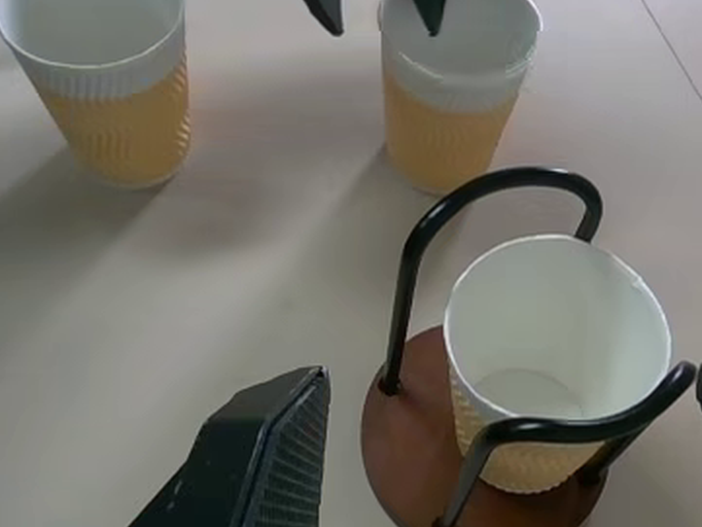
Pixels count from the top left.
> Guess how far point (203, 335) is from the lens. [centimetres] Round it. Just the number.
34
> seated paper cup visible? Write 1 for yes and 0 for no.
1
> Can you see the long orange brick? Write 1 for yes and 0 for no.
0
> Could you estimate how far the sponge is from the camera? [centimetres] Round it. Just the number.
no sponge visible
